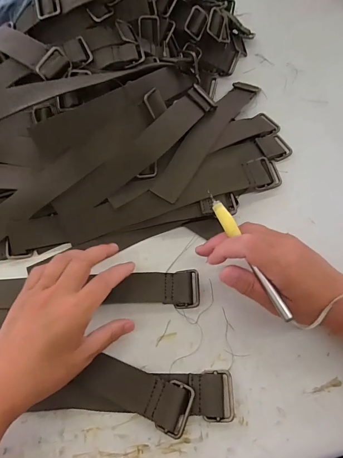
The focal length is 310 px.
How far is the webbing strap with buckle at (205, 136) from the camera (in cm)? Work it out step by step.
Edge pixels: (245, 83), (159, 196)
Actual size parallel to the image plane ≈ 19.4 cm
Size in the image = √((245 - 159)² + (196 - 83)²) = 142 px
Distance from the camera = focal length × actual size / size in the image = 310 × 19.4 / 142 = 42.4 cm
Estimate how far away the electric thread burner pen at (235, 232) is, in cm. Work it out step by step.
Edge pixels: (210, 194), (288, 321)
Actual size parallel to the image plane ≈ 13.6 cm
Size in the image = √((288 - 210)² + (321 - 194)²) = 149 px
Distance from the camera = focal length × actual size / size in the image = 310 × 13.6 / 149 = 28.3 cm
